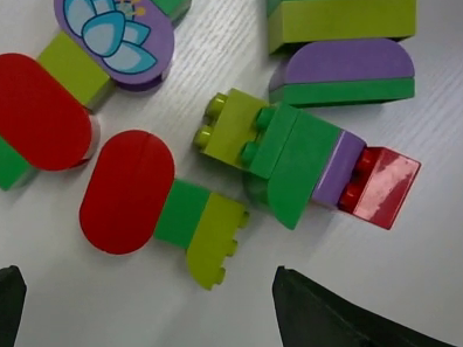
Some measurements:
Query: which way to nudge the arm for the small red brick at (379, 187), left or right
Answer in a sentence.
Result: Relative to the gripper, the small red brick at (379, 187) is on the right.
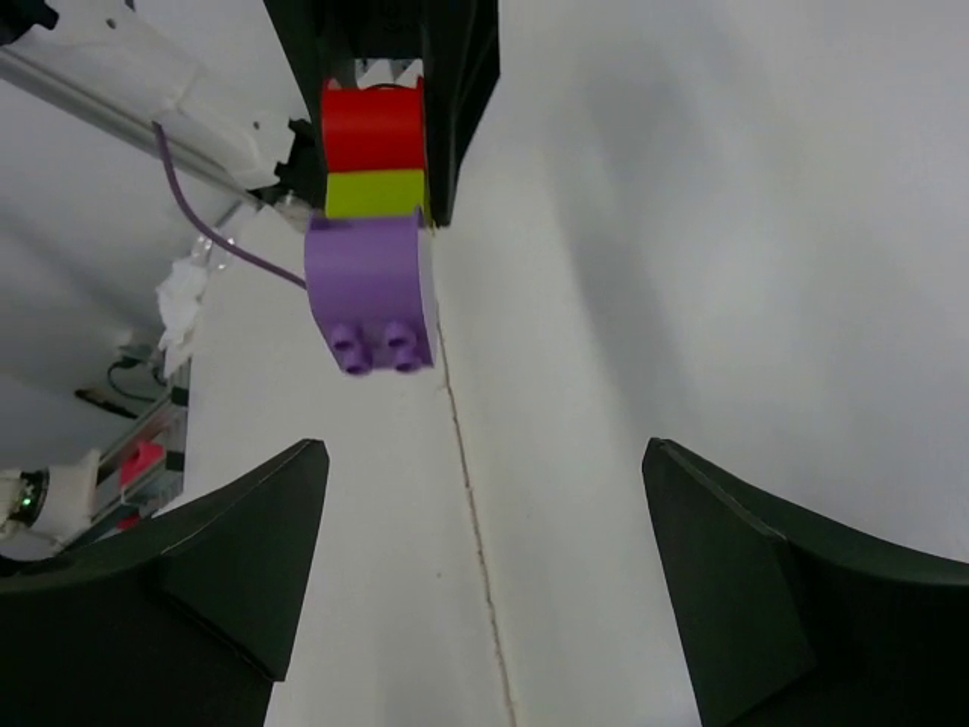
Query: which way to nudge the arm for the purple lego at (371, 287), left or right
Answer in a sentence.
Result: Relative to the gripper, the purple lego at (371, 287) is on the left.
